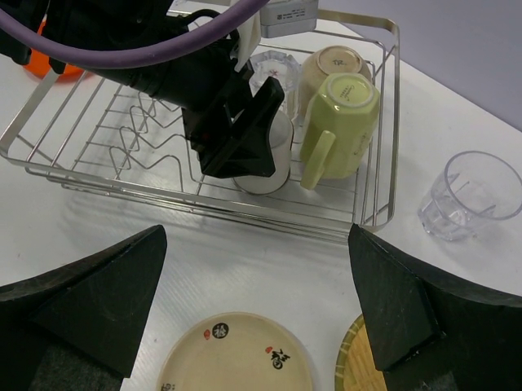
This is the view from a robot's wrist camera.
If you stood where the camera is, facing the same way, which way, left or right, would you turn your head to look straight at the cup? right
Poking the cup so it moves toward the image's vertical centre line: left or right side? right
